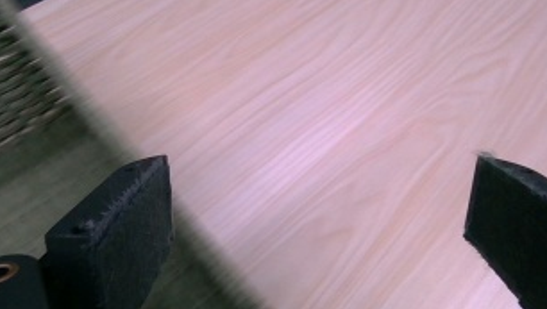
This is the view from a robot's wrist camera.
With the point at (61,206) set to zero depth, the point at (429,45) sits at 4in.
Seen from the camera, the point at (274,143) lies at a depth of 12in.
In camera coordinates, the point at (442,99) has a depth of 13in.
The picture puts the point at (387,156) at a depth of 12in.
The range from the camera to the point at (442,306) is 10in.
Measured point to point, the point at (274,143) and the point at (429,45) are 7in apart.
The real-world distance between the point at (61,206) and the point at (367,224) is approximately 9in.
